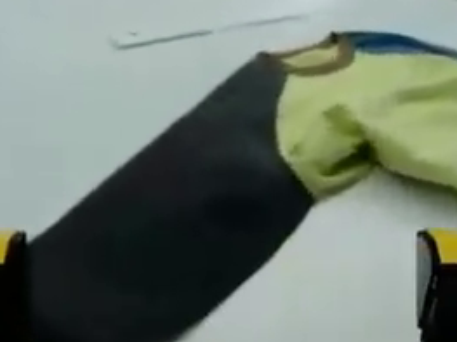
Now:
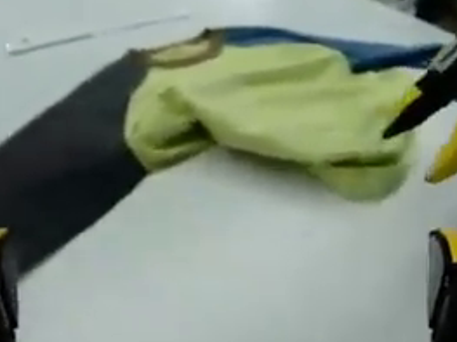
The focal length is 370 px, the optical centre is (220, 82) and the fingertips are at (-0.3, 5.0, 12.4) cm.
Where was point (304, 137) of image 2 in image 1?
out of view
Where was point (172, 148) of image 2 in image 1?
[341, 173]
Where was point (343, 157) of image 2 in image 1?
out of view
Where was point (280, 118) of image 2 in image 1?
[448, 143]
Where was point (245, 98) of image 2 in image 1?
[408, 118]
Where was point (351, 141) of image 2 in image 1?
out of view
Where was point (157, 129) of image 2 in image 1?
[325, 152]
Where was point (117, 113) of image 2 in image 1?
[264, 127]
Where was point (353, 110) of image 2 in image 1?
out of view
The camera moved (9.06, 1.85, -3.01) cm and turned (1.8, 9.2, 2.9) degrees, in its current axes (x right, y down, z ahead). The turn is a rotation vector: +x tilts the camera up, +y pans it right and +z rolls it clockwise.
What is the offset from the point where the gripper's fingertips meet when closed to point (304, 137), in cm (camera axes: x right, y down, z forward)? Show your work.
Same point in image 1: out of view, so can't triangulate
Estimated depth: about 30.1 cm
Right of the camera: about 7.0 cm
Down from the camera: about 4.7 cm
Offset = (right, down, depth) - fingertips = (7.0, 4.7, 30.1) - (-0.3, 5.0, 12.4) = (7.3, -0.3, 17.7) cm
Between the fingers? no
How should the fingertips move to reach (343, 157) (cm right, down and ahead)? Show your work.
Same point in image 1: out of view, so can't triangulate
Estimated depth: about 28.4 cm
Right of the camera: about 9.9 cm
Down from the camera: about 6.1 cm
Offset = (right, down, depth) - fingertips = (9.9, 6.1, 28.4) - (-0.3, 5.0, 12.4) = (10.2, 1.1, 16.0) cm
Between the fingers? no
